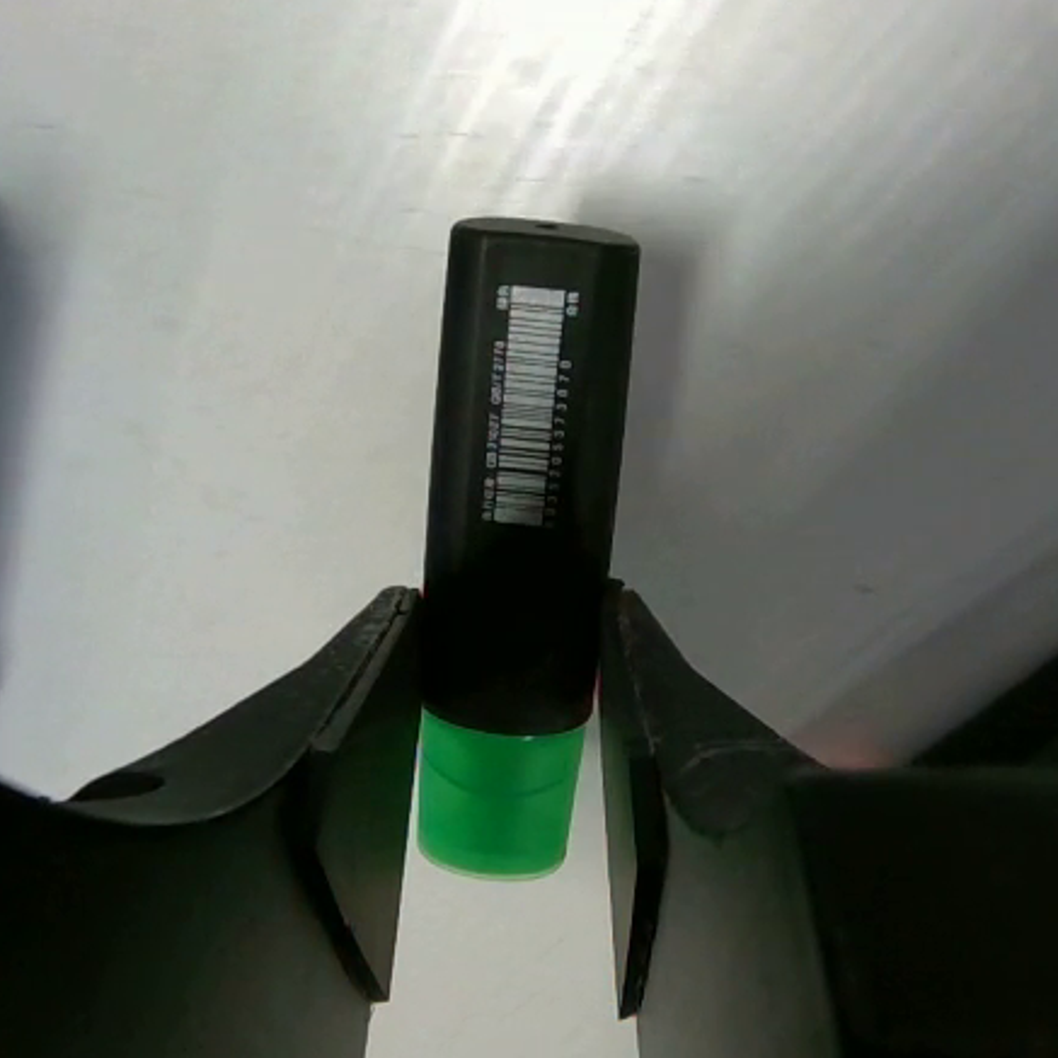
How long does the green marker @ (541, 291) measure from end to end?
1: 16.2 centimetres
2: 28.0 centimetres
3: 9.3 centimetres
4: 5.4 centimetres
3: 9.3 centimetres
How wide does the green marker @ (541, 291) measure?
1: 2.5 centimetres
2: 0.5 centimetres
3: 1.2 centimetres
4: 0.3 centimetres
1: 2.5 centimetres
